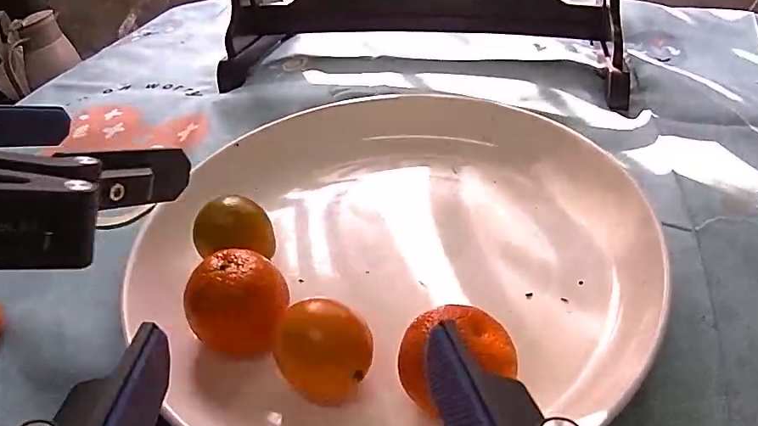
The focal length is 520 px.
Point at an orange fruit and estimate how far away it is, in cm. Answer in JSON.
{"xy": [234, 302], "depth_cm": 20.6}
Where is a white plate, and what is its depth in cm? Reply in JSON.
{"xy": [404, 206], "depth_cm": 28.6}
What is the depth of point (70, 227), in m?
0.108
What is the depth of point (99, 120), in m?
0.437
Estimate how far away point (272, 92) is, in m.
0.420
